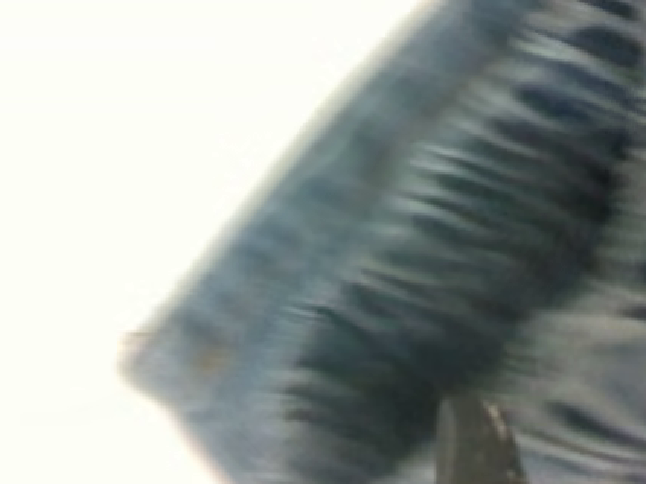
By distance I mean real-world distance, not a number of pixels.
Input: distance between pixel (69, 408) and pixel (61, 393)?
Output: 0.5 centimetres.
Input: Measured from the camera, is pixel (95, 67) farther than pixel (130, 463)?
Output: Nope.
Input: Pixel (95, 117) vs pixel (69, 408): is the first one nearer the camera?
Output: Yep.
